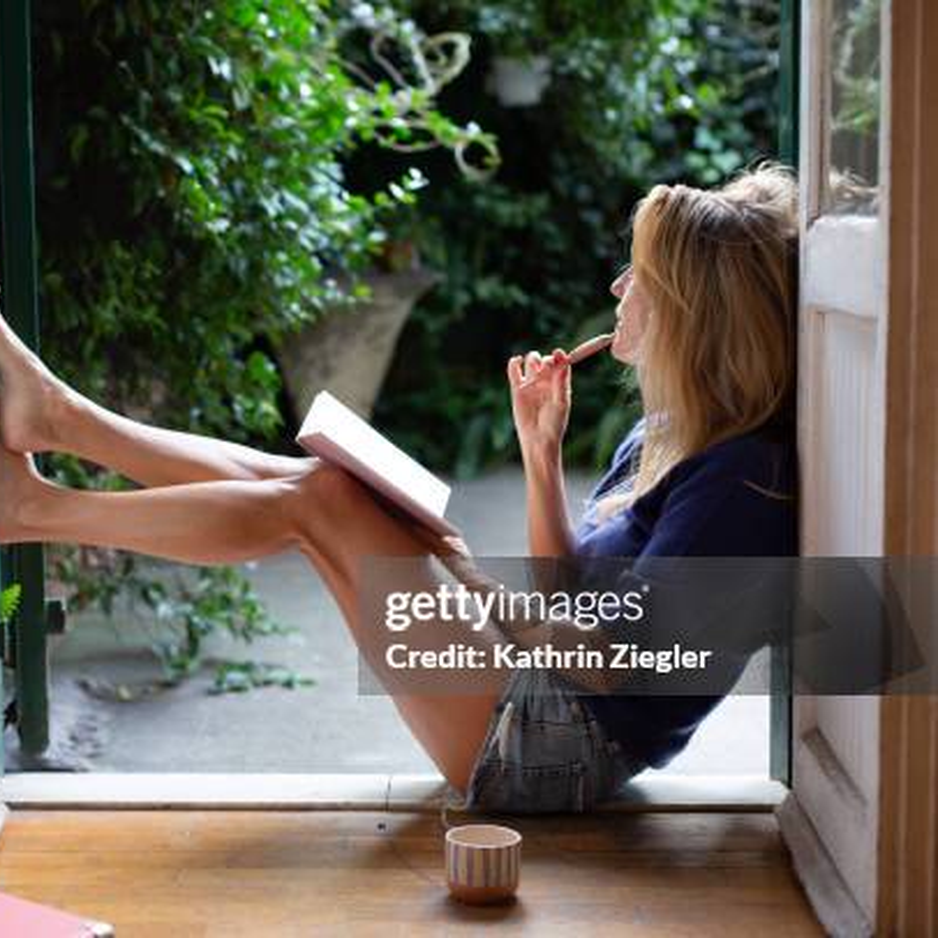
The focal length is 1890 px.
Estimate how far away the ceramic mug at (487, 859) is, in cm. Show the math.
Endpoints: (482, 823), (482, 905)
Physical size ≈ 10.6 cm
Size in pixels = 905 - 823 = 82 px
Distance = focal length * physical size / size in pixels = 1890 * 10.6 / 82 = 244.3 cm
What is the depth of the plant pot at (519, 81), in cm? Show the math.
Endpoints: (487, 81), (550, 81)
Physical size ≈ 22.0 cm
Size in pixels = 550 - 487 = 63 px
Distance = focal length * physical size / size in pixels = 1890 * 22.0 / 63 = 660.0 cm
